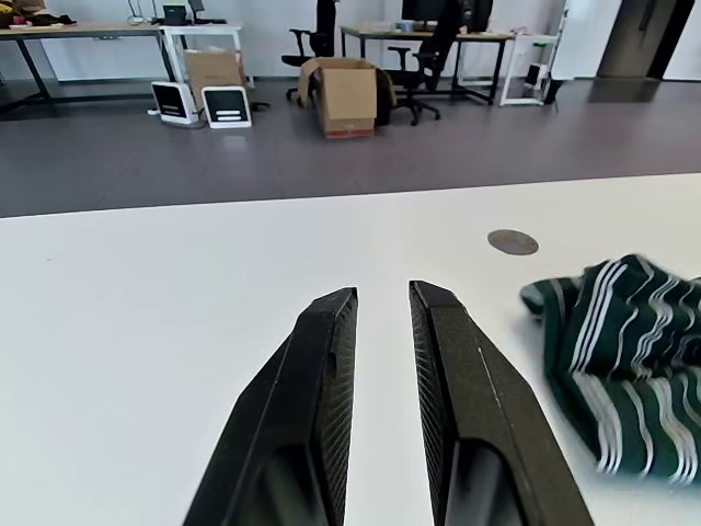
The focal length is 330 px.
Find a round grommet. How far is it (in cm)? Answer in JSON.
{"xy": [514, 242], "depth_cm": 36.5}
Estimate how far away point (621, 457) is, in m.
0.177
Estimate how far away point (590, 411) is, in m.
0.196
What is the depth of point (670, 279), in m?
0.239
